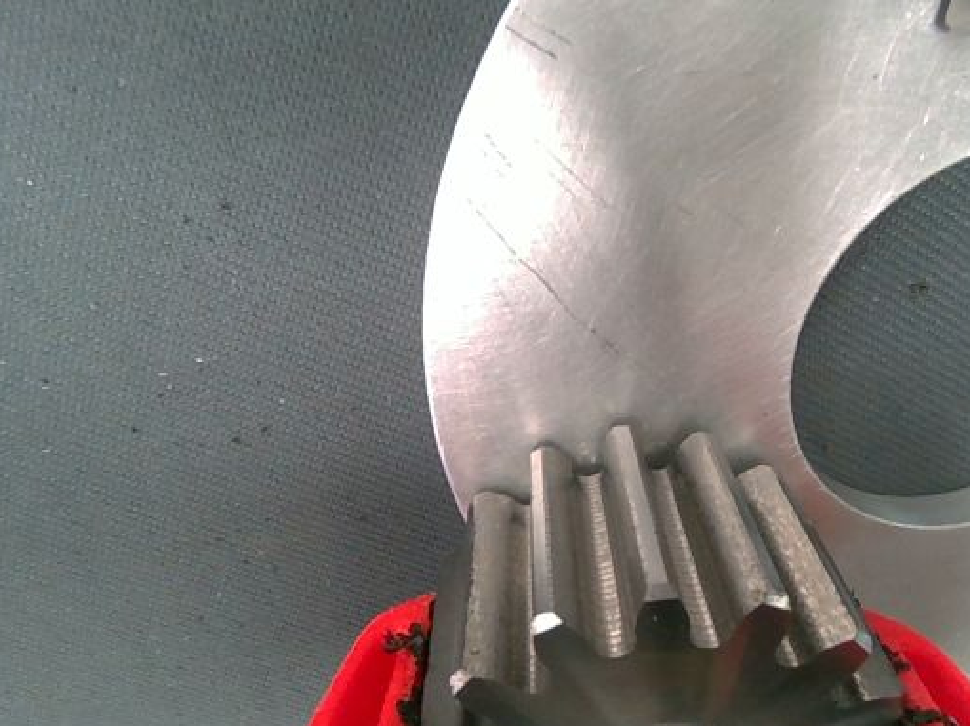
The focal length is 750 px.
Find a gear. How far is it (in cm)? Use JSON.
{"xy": [671, 681], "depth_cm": 6.9}
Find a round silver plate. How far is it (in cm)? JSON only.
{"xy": [671, 155], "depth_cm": 7.7}
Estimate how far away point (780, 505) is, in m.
0.086
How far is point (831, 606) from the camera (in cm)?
7.1
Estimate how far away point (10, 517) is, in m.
0.100
